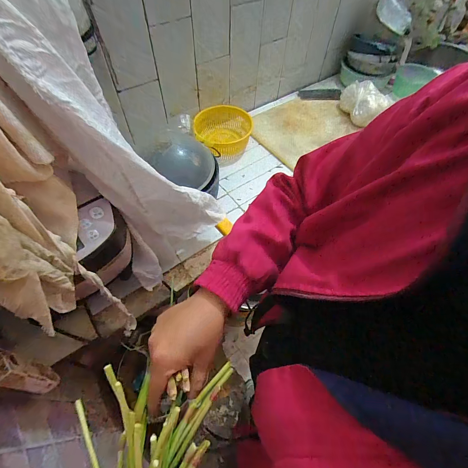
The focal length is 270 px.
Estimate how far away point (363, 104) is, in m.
0.974
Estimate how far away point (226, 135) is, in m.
0.896
